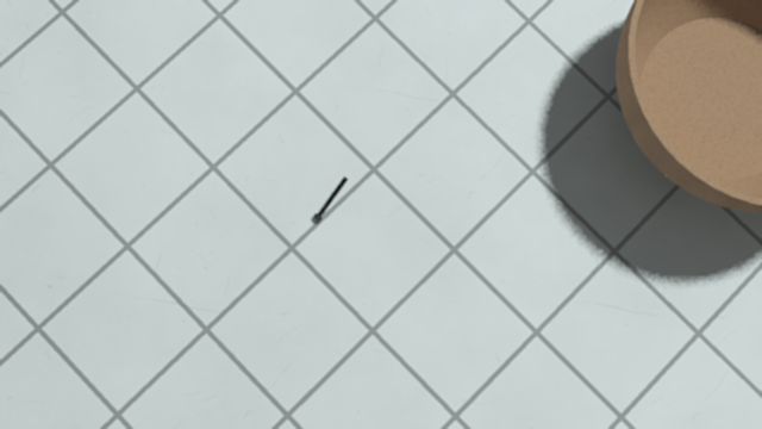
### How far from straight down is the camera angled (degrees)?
10

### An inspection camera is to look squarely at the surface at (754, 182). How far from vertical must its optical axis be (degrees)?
47

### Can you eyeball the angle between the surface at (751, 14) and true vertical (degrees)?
44

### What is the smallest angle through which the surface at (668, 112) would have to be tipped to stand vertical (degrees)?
90

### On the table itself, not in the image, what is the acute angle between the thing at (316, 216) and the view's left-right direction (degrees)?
55

